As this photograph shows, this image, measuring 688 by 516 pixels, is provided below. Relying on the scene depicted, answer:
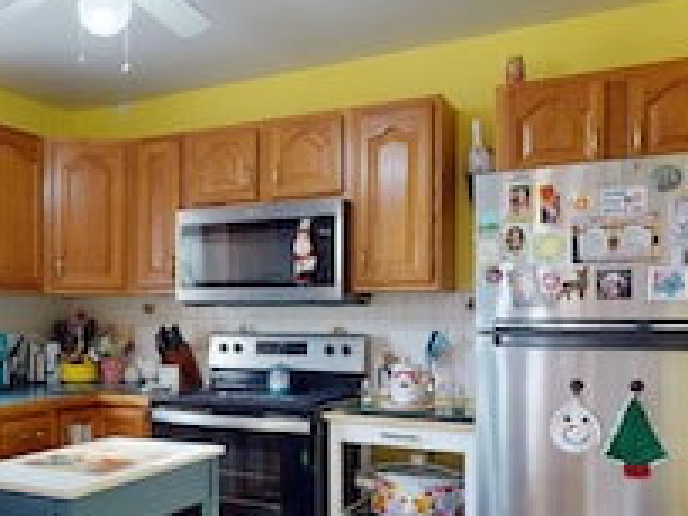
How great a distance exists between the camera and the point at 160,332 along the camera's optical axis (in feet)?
13.6

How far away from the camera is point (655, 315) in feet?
9.08

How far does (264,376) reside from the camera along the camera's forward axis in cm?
390

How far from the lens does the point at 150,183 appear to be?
3.92m

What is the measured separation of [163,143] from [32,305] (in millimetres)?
1152

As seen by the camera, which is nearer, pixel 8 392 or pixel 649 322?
pixel 649 322

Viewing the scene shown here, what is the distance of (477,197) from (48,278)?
2050 millimetres

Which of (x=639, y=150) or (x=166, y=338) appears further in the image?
(x=166, y=338)

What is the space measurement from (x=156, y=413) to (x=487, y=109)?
1.84 metres

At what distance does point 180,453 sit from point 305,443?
974mm

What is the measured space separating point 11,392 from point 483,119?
233 centimetres

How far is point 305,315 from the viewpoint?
395cm

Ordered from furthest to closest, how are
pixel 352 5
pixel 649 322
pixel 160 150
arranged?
pixel 160 150, pixel 352 5, pixel 649 322

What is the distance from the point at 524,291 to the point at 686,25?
4.32 feet

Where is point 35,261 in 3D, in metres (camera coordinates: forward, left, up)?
(3.84, 1.50, -0.01)

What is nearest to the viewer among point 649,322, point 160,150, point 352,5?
point 649,322

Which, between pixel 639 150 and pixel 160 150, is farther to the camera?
pixel 160 150

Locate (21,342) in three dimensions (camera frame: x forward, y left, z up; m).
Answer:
(3.95, 1.63, -0.42)

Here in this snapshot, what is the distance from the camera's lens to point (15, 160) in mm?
3731

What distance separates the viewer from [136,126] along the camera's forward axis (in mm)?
4413

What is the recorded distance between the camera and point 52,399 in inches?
132

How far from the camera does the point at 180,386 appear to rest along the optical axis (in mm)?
3990

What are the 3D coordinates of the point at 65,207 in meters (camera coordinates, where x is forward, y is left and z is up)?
(3.92, 1.37, 0.26)
